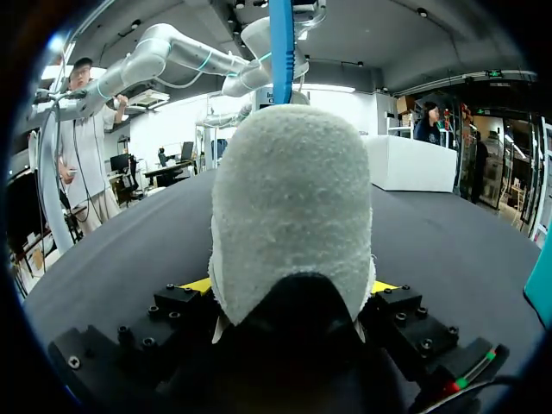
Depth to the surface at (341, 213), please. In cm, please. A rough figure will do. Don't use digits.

six centimetres

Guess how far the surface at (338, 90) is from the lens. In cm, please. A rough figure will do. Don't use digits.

three hundred ninety-two centimetres

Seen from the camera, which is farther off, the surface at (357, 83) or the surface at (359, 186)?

the surface at (357, 83)

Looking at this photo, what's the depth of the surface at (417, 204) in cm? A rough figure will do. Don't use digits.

thirty-two centimetres

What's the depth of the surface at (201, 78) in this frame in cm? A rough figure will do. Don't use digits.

three hundred fifty-seven centimetres

